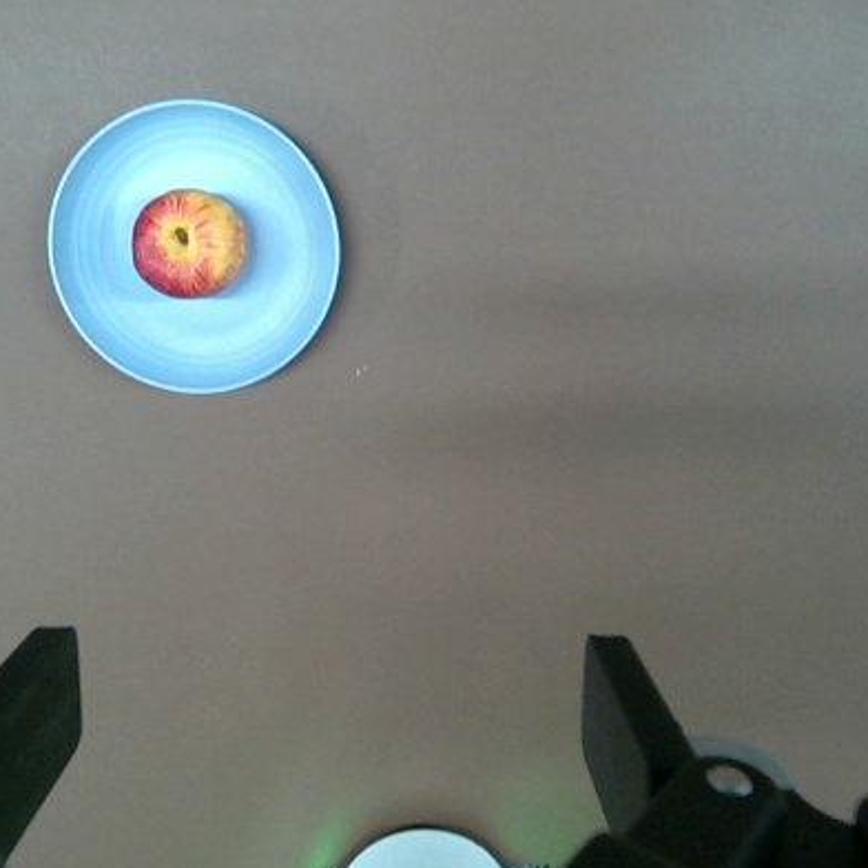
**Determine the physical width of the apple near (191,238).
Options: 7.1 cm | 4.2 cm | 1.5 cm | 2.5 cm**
7.1 cm

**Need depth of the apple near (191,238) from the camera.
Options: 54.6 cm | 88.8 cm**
54.6 cm

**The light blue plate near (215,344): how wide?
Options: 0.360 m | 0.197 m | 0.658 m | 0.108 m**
0.197 m

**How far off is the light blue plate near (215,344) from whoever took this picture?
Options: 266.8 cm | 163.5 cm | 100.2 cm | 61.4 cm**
61.4 cm

